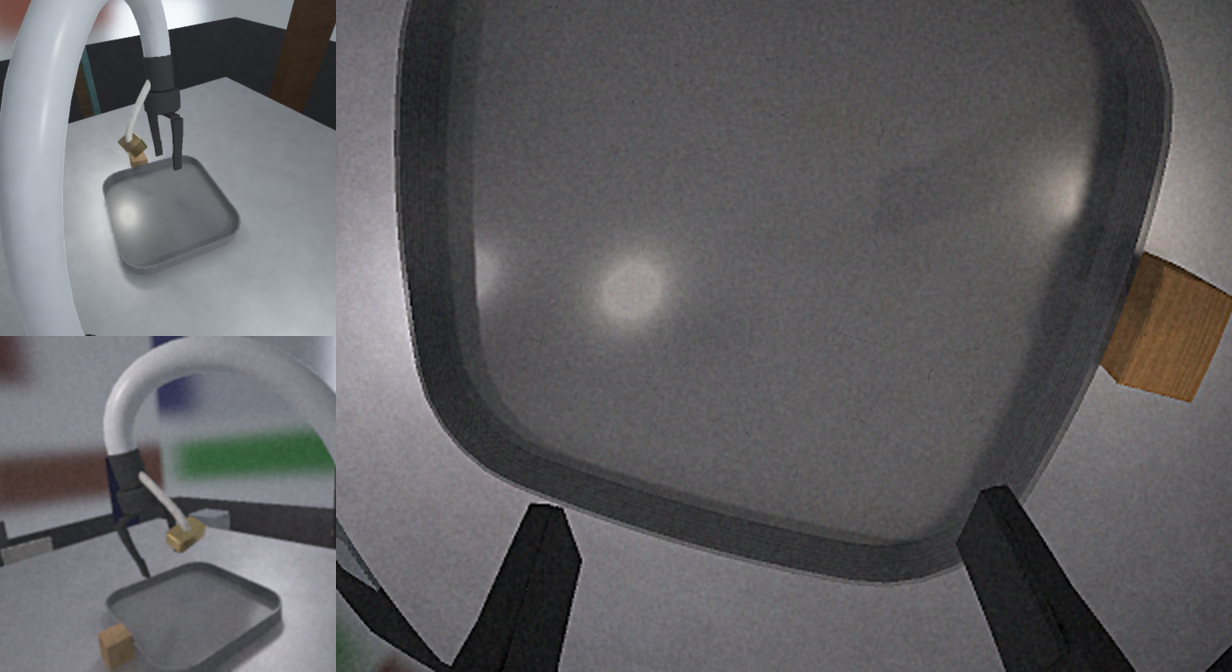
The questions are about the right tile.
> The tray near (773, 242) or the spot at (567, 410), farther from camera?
Comparing the tray near (773, 242) with the spot at (567, 410), the object at greater depth is the spot at (567, 410).
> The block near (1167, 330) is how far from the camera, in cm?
The z-distance from the camera to the block near (1167, 330) is 12.8 cm.
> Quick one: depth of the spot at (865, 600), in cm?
Looking through the camera, the spot at (865, 600) is about 25.7 cm away.
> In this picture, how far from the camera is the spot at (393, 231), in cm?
The spot at (393, 231) has a depth from the camera of 19.2 cm.
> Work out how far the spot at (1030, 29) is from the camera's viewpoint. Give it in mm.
From the lens, the spot at (1030, 29) is about 130 mm away.
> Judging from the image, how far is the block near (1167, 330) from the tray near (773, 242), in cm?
A string stretched from the block near (1167, 330) to the tray near (773, 242) would measure 14.7 cm.
